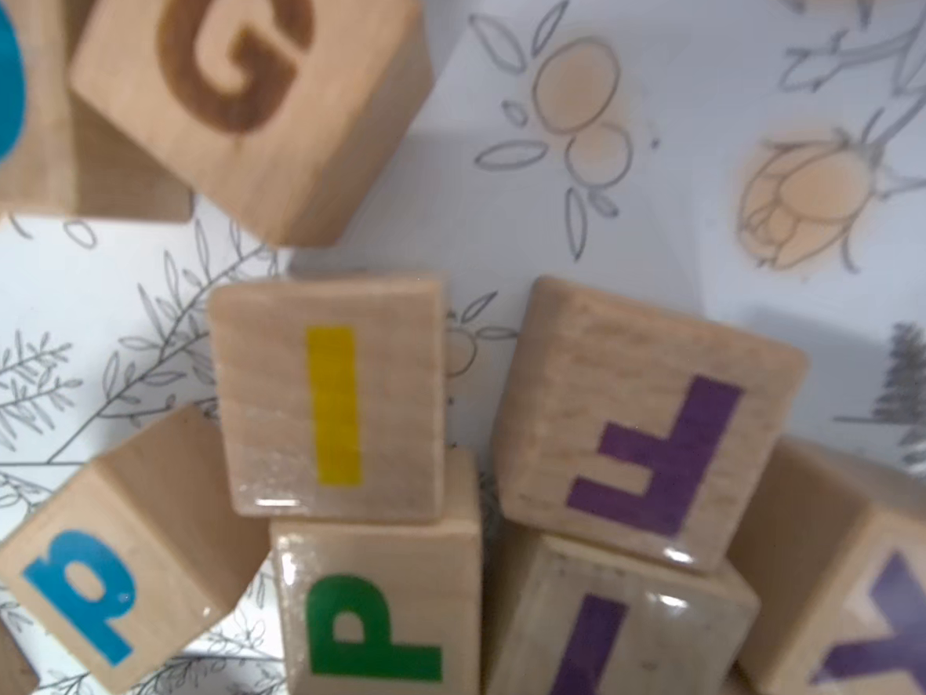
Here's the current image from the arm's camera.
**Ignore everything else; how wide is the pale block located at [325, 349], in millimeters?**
29 mm

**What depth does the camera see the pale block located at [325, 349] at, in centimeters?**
6 cm

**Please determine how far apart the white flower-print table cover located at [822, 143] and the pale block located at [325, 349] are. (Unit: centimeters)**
8 cm

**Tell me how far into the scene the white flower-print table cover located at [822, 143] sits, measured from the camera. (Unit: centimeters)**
8 cm

